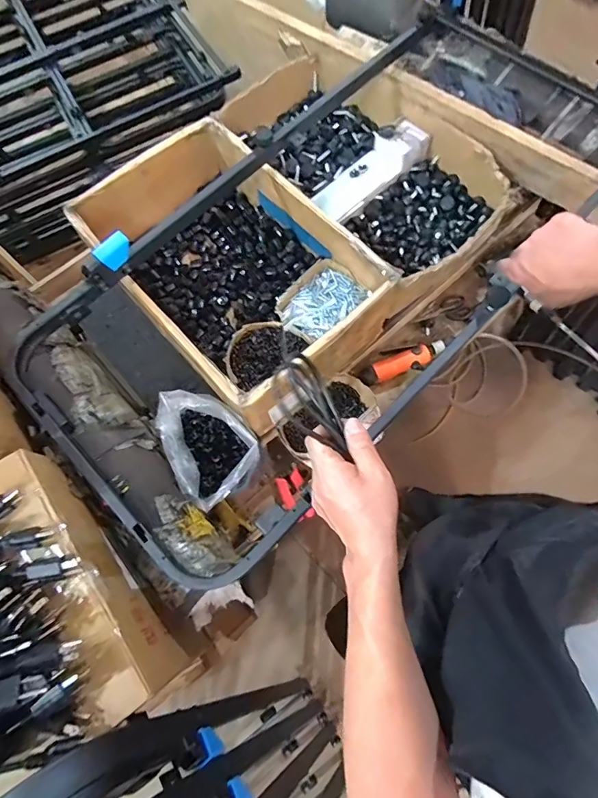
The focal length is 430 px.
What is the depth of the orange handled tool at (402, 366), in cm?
85.9
